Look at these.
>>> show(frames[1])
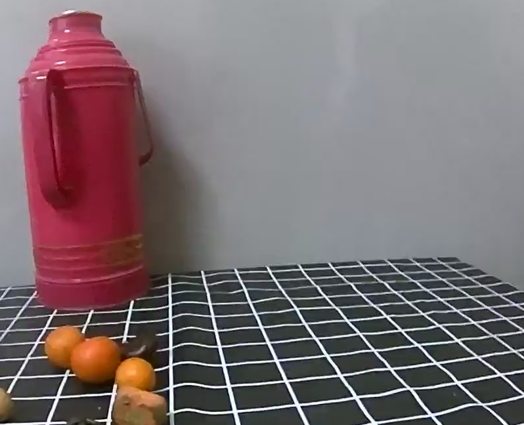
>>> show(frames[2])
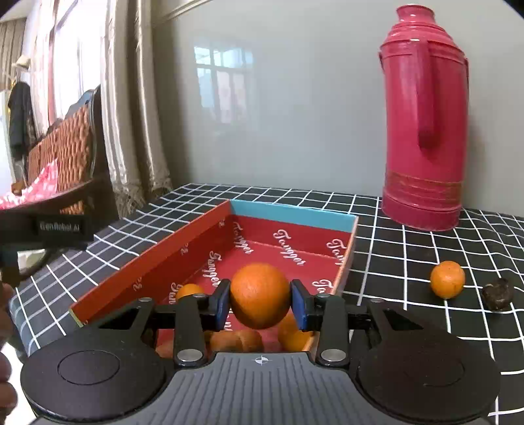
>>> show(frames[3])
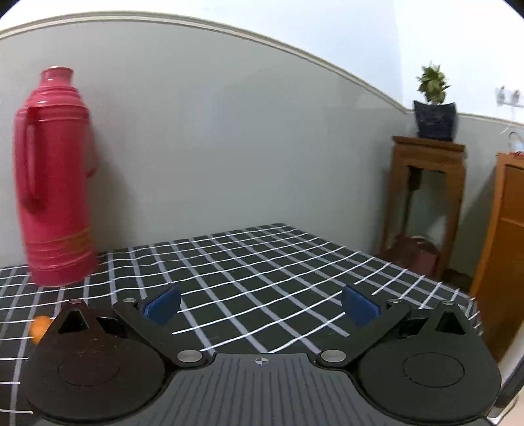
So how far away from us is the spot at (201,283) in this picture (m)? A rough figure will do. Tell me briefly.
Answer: Somewhere near 0.36 m.
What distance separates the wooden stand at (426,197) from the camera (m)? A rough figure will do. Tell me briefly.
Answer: Somewhere near 1.06 m.
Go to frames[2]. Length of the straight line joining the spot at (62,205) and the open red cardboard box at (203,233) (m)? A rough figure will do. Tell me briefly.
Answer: Somewhere around 0.55 m.
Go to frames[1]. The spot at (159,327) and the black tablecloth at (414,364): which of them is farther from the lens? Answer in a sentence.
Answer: I'd go with the spot at (159,327).
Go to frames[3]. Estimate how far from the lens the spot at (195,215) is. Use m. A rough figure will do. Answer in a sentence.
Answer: Its depth is about 0.56 m.
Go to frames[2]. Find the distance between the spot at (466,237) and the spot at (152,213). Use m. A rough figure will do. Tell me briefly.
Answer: Somewhere around 0.56 m.
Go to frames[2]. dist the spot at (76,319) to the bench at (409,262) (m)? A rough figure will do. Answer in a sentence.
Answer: My estimate is 0.34 m.
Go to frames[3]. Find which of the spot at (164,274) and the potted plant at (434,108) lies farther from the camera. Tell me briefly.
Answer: Looks like the potted plant at (434,108).
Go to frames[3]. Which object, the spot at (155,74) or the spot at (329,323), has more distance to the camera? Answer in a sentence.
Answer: It's the spot at (155,74).
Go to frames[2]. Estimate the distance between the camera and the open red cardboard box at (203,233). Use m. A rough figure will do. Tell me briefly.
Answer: Around 0.28 m.
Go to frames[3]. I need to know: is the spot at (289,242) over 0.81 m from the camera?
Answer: No
